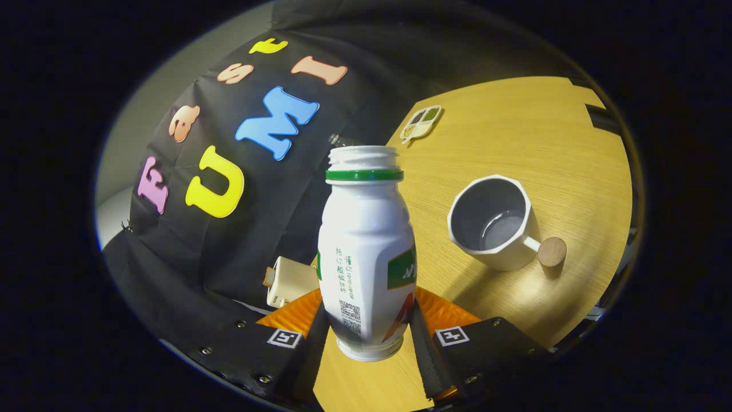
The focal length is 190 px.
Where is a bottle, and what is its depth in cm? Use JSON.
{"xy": [367, 250], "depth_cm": 7.8}
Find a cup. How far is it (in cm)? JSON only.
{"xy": [512, 248], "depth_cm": 10.4}
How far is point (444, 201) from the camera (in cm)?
29.9
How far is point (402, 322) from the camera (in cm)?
10.2
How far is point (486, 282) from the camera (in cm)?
16.9
